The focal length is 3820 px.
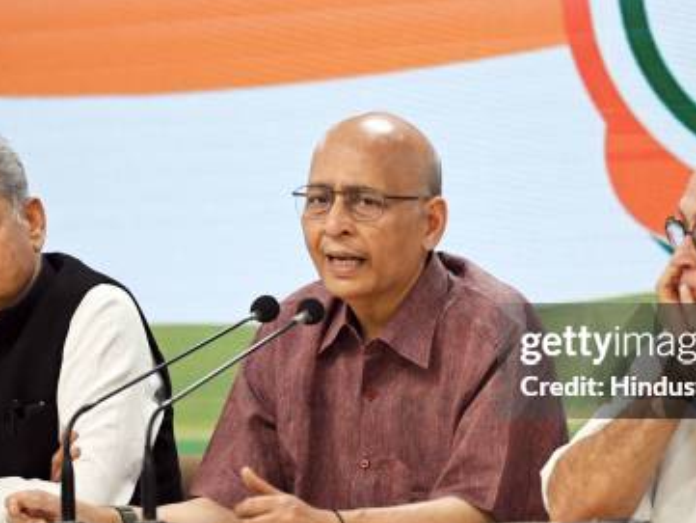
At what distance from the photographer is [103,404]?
706 centimetres

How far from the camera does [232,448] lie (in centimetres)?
696

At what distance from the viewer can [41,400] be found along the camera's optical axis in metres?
7.38

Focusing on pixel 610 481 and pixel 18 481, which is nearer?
pixel 610 481

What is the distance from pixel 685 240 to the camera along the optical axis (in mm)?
6154

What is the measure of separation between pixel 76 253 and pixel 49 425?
540 millimetres

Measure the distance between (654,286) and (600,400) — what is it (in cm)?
115

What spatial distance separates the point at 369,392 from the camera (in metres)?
6.92

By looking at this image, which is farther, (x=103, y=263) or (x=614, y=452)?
(x=103, y=263)

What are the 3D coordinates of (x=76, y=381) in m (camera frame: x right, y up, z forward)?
(-0.52, -0.23, 7.27)

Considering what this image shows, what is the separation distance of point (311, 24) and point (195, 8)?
25cm

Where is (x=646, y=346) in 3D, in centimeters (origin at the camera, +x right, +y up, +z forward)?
(48, -14, 609)

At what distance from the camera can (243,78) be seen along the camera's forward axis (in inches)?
307

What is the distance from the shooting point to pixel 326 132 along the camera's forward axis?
723 centimetres

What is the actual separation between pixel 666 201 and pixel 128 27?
1.23 meters

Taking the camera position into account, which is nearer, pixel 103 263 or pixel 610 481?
pixel 610 481

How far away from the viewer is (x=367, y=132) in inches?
277

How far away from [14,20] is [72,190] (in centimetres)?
40

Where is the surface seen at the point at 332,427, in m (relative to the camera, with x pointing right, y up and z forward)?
(-0.03, -0.30, 6.93)

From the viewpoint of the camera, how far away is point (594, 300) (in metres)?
7.37

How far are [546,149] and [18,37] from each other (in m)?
1.21
